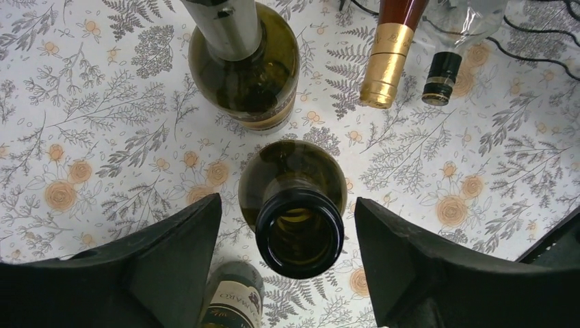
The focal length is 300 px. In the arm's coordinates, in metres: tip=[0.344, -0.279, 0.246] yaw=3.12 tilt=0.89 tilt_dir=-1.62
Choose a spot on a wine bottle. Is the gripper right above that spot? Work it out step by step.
Wine bottle: pixel (397, 42)
Going straight down, the gripper lands at: (287, 204)
Error right in the image ≈ 0.086 m
Error up in the image ≈ 0.118 m
Image right, in the arm's axes = (cos(yaw), sin(yaw)) = (cos(3.12), sin(3.12)) = (-1.000, 0.022)
Image up, in the arm's axes = (-sin(yaw), cos(yaw)) = (-0.022, -1.000)
Move = error right × image right + error up × image up = 0.086 × (-1.000, 0.022) + 0.118 × (-0.022, -1.000) = (-0.089, -0.116) m
Target = tip + move = (0.344, -0.279) + (-0.089, -0.116) = (0.255, -0.395) m
Distance to move = √((-0.089)² + (-0.116)²) = 0.146 m
Lined up (within 0.02 m)? 0.146 ≥ 0.02, so no
